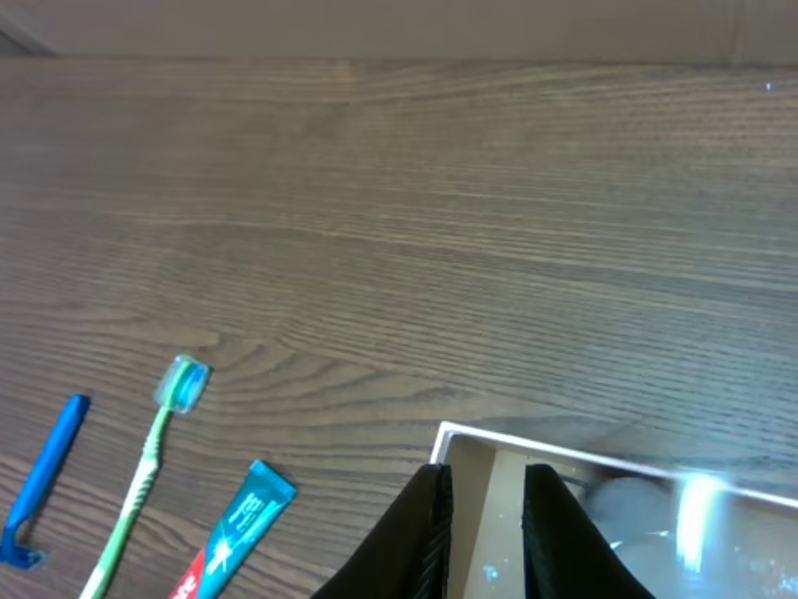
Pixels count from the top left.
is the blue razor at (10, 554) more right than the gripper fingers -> No.
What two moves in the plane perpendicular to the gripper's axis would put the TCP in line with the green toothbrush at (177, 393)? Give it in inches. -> Shift 8.2 in left and 5.6 in down.
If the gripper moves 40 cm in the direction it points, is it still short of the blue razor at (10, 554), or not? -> No.
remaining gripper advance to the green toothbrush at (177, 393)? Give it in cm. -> The green toothbrush at (177, 393) is 23.6 cm ahead.
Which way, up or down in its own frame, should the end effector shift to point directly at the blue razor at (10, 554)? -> Go down.
